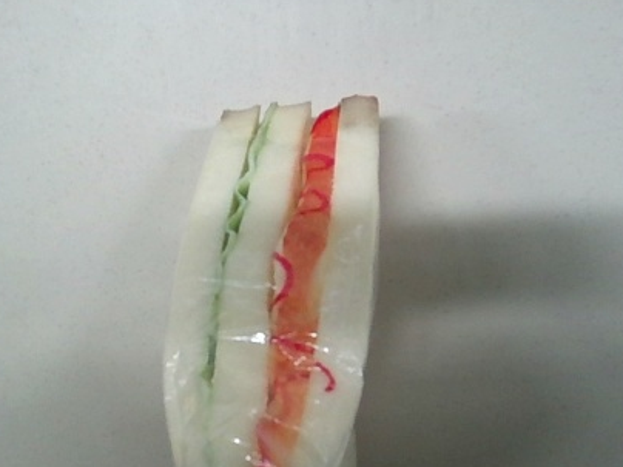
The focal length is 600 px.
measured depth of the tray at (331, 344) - not in view
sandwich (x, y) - (278, 352)
